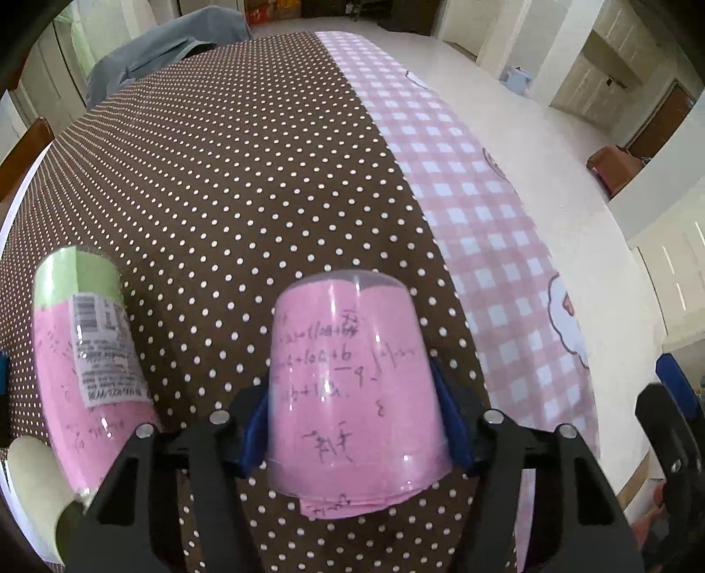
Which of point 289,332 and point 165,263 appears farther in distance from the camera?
point 165,263

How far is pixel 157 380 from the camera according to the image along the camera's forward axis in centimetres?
11.2

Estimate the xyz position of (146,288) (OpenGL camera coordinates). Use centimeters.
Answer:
(-12.6, 0.5, -12.8)

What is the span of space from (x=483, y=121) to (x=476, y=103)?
297 millimetres

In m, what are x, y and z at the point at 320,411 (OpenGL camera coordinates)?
(-0.008, -0.028, -0.061)

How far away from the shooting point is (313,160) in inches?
6.62

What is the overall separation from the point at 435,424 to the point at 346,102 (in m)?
0.250

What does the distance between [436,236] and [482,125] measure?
1.852m

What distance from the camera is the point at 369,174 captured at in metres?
0.167

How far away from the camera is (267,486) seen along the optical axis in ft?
0.334

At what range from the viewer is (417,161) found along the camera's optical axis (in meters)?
0.178

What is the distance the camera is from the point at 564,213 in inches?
47.76

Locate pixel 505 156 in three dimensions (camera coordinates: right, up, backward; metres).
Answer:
(0.927, 0.855, -1.310)

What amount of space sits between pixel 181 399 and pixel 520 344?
18.9 centimetres

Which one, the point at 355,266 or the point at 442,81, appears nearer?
the point at 355,266

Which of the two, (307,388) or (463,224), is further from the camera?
(463,224)

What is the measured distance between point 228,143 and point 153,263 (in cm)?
10.9

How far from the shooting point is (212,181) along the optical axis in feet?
0.516

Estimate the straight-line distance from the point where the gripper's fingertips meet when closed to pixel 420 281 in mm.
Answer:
57

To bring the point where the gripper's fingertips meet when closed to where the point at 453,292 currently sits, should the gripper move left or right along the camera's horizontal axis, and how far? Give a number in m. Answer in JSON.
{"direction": "right", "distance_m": 0.055}

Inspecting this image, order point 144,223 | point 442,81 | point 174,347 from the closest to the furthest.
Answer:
point 174,347 < point 144,223 < point 442,81

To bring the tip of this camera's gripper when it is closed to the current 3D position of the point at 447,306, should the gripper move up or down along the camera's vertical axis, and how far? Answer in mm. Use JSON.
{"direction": "up", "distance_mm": 29}

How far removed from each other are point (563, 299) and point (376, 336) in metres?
0.163

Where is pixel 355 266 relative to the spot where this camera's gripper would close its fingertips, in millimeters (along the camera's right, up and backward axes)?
(1, 50, -12)

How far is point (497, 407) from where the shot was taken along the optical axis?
12.2cm

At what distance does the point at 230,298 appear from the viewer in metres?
0.131

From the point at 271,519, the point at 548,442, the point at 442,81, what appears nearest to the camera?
the point at 548,442
